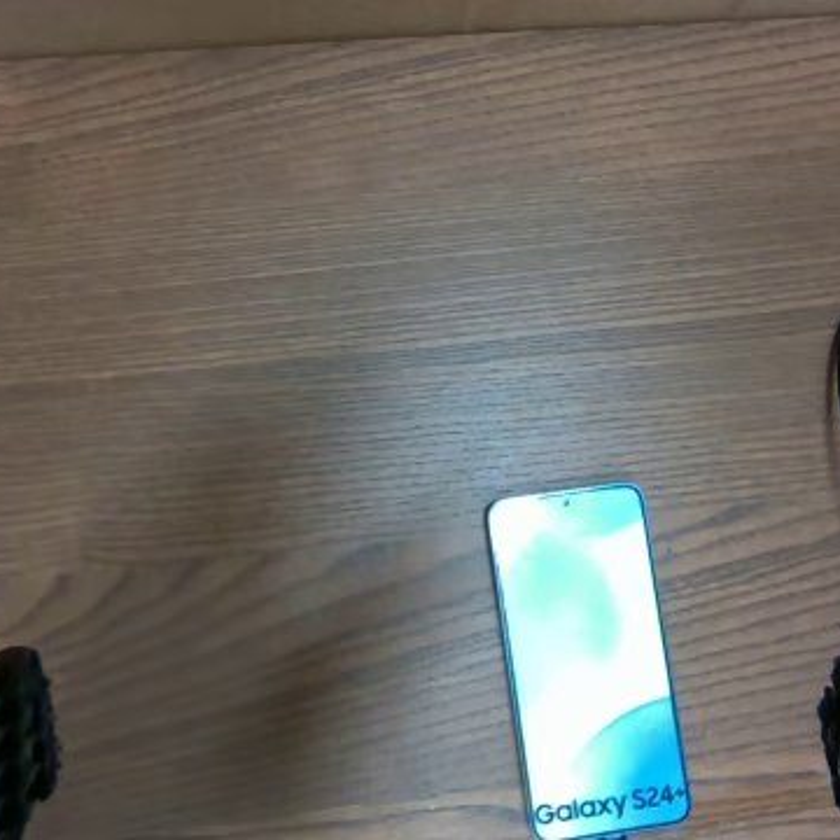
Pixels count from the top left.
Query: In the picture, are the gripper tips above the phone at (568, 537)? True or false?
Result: false
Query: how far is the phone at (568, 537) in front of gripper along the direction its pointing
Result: 226 millimetres
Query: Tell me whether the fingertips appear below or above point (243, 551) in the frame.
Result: below
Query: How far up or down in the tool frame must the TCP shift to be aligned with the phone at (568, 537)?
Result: 134 millimetres down
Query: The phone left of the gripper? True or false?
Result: false
